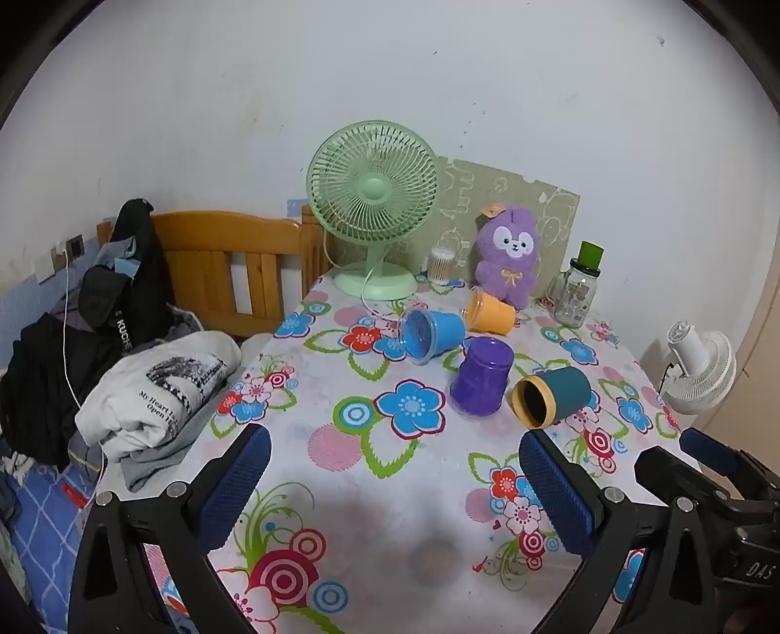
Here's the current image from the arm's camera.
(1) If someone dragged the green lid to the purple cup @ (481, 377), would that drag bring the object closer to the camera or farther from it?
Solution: closer
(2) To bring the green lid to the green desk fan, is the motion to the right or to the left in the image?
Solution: left
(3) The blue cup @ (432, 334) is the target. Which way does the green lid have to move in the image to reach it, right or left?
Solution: left
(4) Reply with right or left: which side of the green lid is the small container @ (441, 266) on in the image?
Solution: left
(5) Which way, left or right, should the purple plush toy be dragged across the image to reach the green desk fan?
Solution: left
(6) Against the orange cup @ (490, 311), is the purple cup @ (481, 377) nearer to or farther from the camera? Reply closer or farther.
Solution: closer
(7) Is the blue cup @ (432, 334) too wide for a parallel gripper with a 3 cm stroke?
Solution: Yes.
